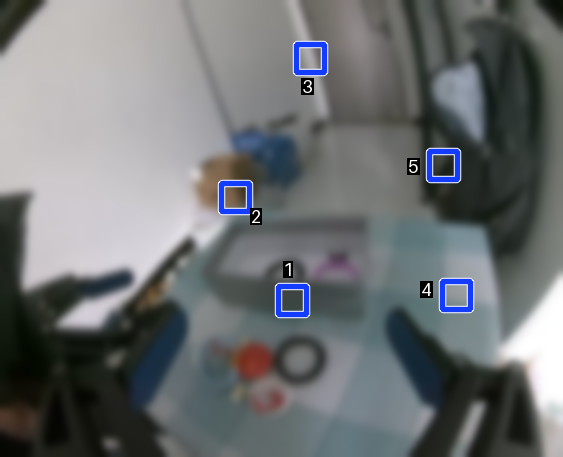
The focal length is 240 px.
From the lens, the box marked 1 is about twenty-three centimetres away.
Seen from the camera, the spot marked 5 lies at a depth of one hundred one centimetres.
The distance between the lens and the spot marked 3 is one hundred ninety-three centimetres.
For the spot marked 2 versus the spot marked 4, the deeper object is the spot marked 2.
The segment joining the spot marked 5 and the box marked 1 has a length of one hundred twenty-three centimetres.
